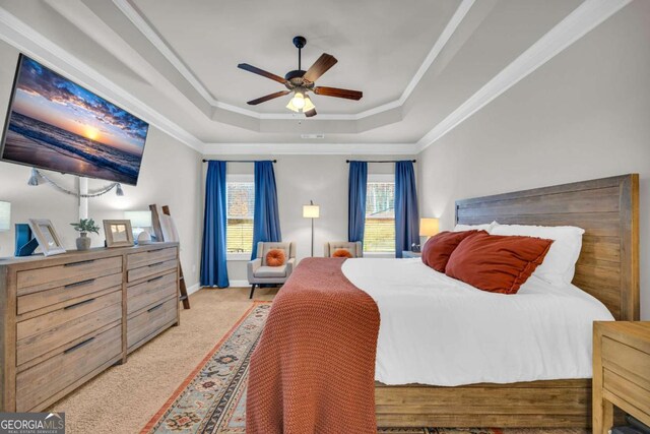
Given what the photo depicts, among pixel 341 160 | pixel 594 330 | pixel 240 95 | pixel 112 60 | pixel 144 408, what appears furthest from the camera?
pixel 341 160

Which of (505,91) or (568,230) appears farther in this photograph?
(505,91)

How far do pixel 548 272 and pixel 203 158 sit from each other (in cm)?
520

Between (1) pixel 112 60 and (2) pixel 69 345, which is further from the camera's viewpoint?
(1) pixel 112 60

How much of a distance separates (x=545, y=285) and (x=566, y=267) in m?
0.17

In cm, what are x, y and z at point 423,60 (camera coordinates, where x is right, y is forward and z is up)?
(103, 298, 164)

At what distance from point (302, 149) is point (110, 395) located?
4.22 meters

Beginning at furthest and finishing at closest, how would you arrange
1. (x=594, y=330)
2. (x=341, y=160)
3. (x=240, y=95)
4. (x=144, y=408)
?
(x=341, y=160) → (x=240, y=95) → (x=144, y=408) → (x=594, y=330)

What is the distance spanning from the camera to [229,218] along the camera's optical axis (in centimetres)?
534

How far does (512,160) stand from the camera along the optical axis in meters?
2.63

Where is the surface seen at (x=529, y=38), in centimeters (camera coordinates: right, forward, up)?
(156, 217, 137)

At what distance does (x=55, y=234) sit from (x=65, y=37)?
1.51 meters

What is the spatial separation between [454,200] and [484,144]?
3.02ft

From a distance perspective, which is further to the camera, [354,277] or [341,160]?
[341,160]

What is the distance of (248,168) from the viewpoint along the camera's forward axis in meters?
5.25

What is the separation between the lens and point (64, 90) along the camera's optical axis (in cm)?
226

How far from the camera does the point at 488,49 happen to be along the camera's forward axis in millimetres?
2318

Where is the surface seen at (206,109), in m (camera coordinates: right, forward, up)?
(-1.59, 3.81, 1.45)

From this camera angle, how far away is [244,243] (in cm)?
532

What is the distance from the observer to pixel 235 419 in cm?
176

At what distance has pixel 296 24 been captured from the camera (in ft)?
8.07

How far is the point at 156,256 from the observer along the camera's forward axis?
9.53 feet

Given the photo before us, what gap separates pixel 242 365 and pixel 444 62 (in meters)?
3.24
